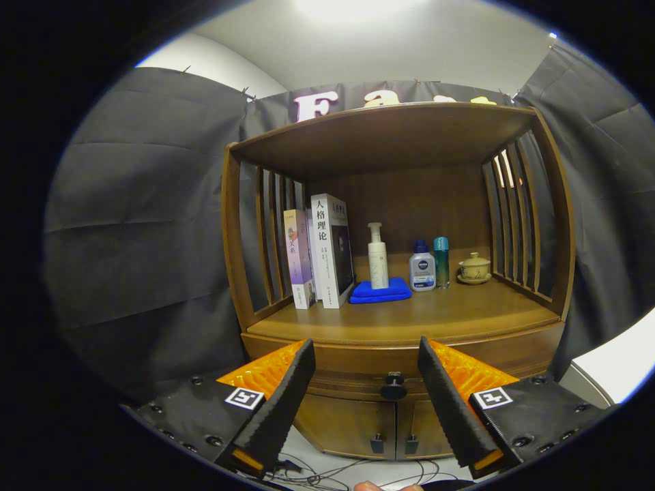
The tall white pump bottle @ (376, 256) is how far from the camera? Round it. 50 centimeters
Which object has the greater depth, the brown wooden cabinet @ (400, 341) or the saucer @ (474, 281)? the saucer
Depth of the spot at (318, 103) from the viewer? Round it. 118 centimeters
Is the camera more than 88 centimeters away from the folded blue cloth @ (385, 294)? no
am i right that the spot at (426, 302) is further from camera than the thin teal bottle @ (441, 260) no
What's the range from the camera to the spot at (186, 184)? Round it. 84 centimeters
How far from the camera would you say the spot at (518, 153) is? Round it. 27 centimeters
